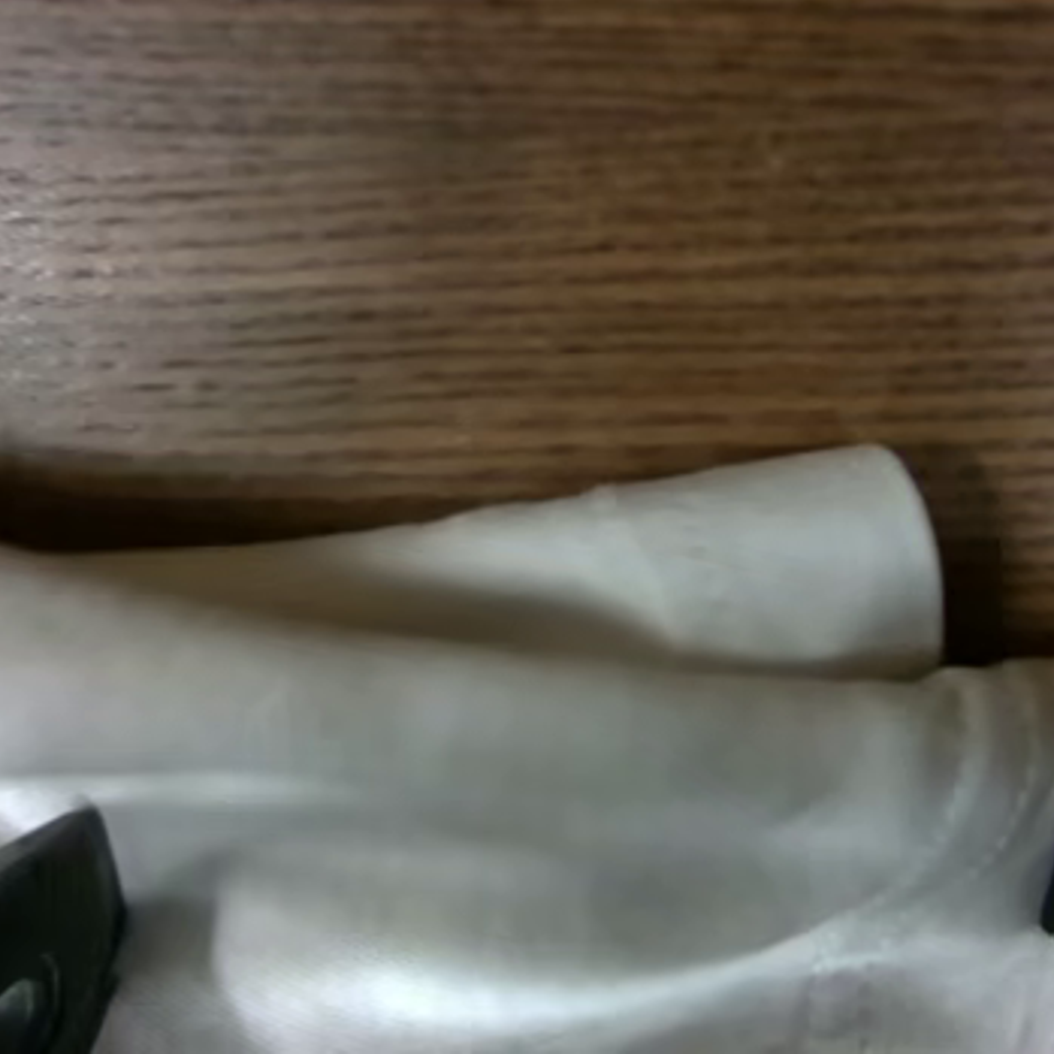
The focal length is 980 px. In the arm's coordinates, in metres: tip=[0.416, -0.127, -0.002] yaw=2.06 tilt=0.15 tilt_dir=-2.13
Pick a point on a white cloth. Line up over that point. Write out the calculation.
White cloth: pixel (478, 847)
Spot straight below the gripper: (604, 867)
Error right in the picture ≈ -0.012 m
Error up in the picture ≈ 0.003 m
Picture right, in the arm's axes = (cos(yaw), sin(yaw)) = (cos(2.06), sin(2.06)) = (-0.470, 0.883)
Picture up, in the arm's axes = (-sin(yaw), cos(yaw)) = (-0.883, -0.470)
Move = error right × picture right + error up × picture up = -0.012 × (-0.470, 0.883) + 0.003 × (-0.883, -0.470) = (0.003, -0.012) m
New position = tip + move = (0.416, -0.127) + (0.003, -0.012) = (0.419, -0.139) m
Distance to move = √(0.003² + (-0.012)²) = 0.012 m
Already lined up (within 0.02 m)? 0.012 < 0.02, so yes
